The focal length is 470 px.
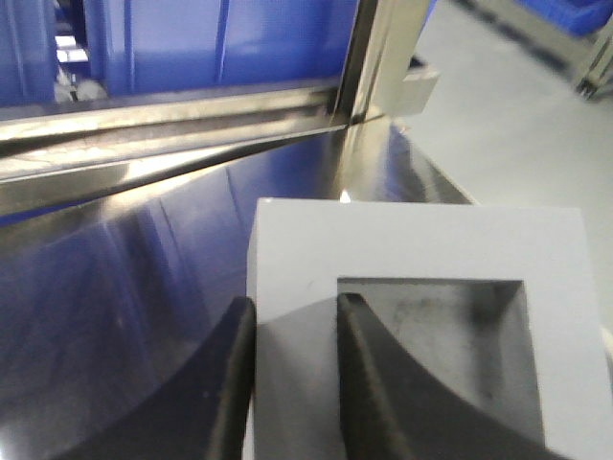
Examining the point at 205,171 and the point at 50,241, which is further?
the point at 205,171

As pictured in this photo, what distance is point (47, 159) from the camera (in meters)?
0.436

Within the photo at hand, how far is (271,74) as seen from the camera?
0.572 m

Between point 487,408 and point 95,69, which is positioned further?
point 95,69

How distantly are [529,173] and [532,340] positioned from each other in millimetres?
1923

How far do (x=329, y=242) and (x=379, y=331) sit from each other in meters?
0.028

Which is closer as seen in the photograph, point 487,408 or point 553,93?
point 487,408

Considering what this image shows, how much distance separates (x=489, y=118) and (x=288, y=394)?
6.957 ft

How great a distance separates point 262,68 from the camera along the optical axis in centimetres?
56.1

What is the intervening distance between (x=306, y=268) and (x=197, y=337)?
28.2cm

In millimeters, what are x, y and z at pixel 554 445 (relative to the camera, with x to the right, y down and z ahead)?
(57, 52, 106)

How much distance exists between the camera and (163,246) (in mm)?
428

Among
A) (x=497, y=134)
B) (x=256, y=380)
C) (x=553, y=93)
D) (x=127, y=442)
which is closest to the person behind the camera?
(x=127, y=442)

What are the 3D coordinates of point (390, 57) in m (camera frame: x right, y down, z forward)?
(0.102, -0.165, 0.520)

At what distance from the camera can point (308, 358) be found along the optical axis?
10.8cm

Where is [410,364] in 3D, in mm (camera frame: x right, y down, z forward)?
(20, 27, 82)

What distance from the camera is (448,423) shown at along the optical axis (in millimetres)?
64

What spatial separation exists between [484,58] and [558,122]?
484 millimetres

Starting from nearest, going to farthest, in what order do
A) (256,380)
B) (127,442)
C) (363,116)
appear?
(127,442) → (256,380) → (363,116)

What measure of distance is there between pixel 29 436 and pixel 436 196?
42.3 cm

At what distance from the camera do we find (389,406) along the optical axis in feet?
0.225

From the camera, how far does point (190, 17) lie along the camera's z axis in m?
0.477

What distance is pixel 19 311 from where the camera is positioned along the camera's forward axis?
0.366 meters
